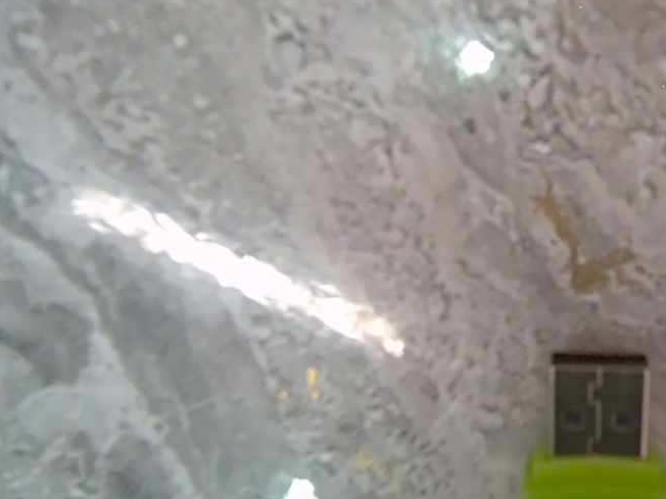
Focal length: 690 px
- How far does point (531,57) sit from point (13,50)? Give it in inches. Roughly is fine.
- Around 2in, point to point.
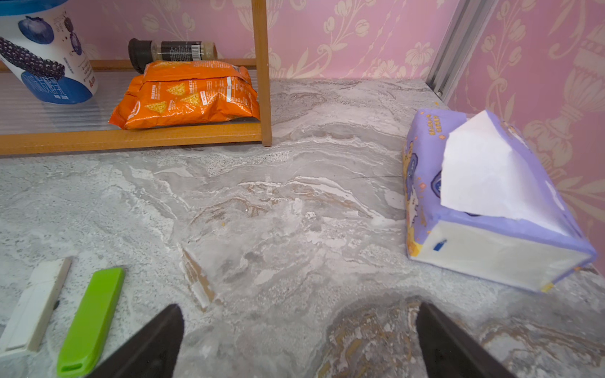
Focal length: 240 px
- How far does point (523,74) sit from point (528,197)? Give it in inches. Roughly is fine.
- Around 10in, point to point.
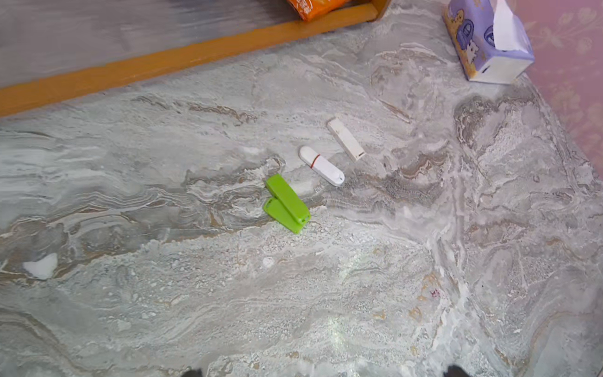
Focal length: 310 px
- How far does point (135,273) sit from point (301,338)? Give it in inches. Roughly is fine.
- Around 6in, point to point.
